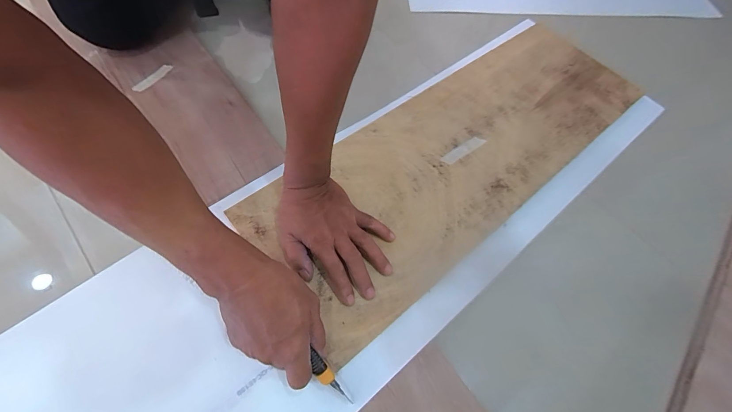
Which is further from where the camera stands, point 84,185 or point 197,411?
point 197,411

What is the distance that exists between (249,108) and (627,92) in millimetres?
667

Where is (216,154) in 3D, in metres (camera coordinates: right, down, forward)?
(-0.221, -0.076, 0.475)

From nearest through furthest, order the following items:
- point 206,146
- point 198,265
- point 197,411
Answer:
point 198,265, point 197,411, point 206,146

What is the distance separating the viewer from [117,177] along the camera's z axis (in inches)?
9.47

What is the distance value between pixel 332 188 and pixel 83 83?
0.255 m

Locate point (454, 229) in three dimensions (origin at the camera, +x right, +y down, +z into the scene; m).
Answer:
(0.120, 0.031, 0.434)

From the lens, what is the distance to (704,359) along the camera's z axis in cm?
38.6

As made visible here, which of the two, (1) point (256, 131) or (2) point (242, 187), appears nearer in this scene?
(2) point (242, 187)

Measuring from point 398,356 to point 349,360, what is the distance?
57 millimetres

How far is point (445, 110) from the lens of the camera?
53.2 centimetres

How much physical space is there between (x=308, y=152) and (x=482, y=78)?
385 mm

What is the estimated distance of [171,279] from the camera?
377mm

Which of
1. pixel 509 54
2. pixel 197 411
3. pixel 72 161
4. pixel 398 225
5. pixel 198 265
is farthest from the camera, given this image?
pixel 509 54

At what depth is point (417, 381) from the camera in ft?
1.178

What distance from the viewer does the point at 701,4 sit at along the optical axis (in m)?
0.736

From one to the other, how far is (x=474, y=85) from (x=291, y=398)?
0.545 m

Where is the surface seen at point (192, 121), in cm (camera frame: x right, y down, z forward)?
(-26.9, -13.1, 49.8)

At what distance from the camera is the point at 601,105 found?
0.569 metres

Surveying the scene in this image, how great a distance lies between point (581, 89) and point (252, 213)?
615 millimetres

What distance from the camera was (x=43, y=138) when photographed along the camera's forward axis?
0.705ft

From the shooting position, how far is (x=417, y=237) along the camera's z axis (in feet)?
1.413

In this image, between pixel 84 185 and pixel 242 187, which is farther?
pixel 242 187
